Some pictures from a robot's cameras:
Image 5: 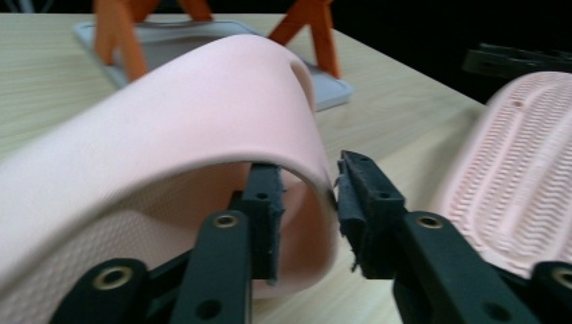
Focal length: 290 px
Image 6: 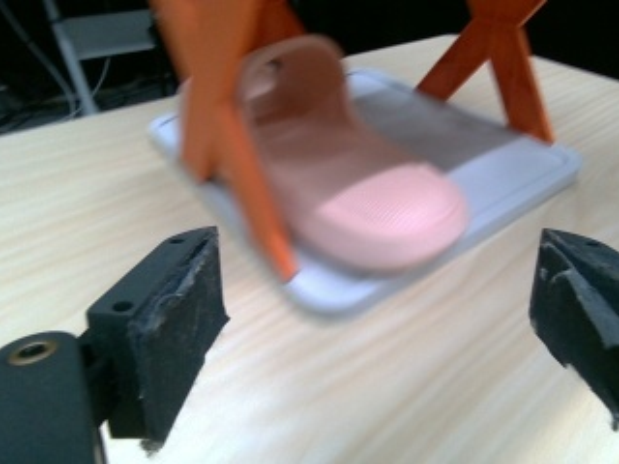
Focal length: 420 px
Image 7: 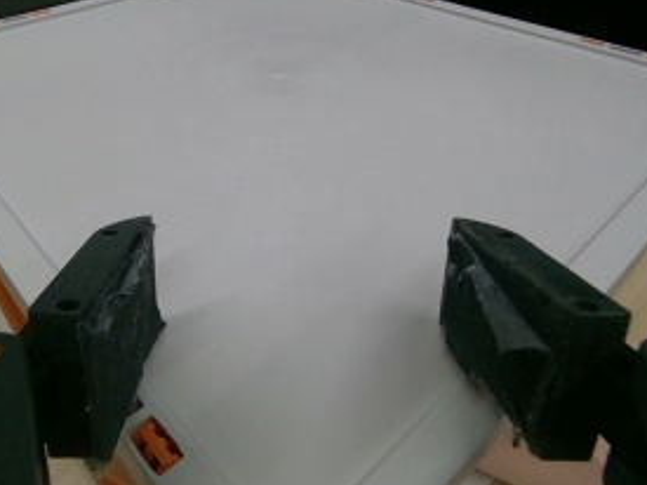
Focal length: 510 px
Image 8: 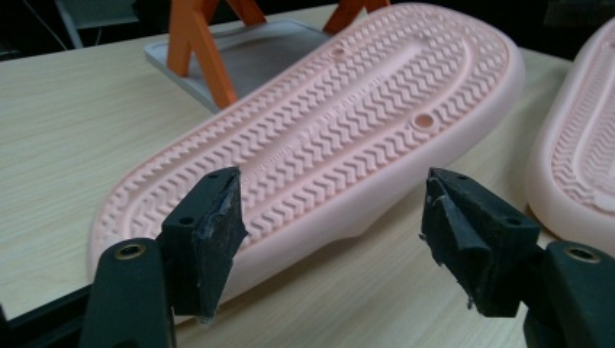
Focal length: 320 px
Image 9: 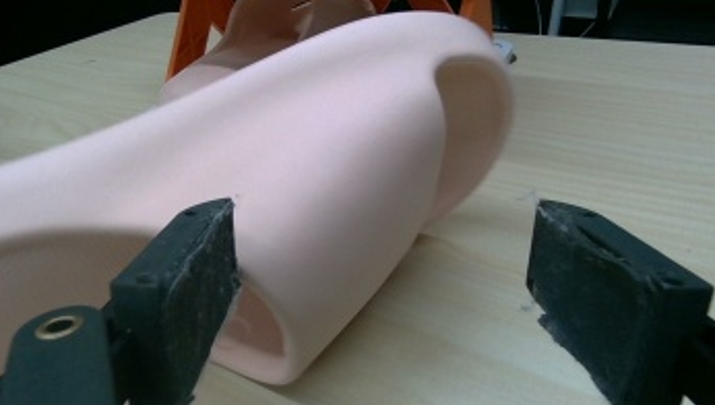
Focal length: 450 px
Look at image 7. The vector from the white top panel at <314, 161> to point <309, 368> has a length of 0.076 m.
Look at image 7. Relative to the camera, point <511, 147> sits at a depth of 0.166 m.
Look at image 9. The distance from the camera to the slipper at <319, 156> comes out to 0.141 m.
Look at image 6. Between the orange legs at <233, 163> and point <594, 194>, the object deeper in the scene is point <594, 194>.
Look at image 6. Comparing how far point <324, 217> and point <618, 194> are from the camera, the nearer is point <324, 217>.
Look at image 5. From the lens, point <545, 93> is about 0.267 m away.
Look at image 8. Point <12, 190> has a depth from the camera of 0.210 m.
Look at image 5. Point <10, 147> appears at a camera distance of 0.200 m.
